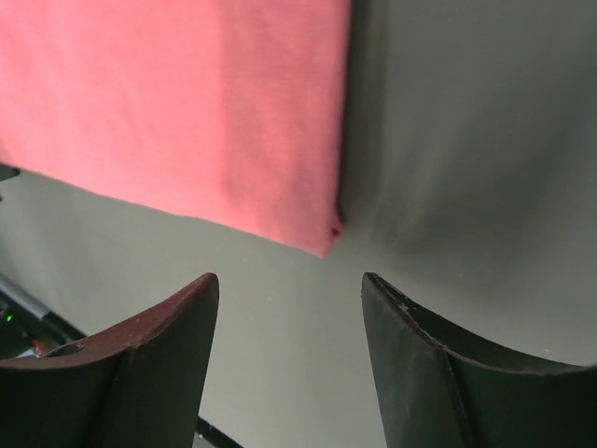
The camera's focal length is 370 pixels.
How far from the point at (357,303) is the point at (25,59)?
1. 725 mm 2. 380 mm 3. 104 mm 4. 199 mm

4. 199 mm

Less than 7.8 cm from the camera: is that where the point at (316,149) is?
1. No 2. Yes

1. No

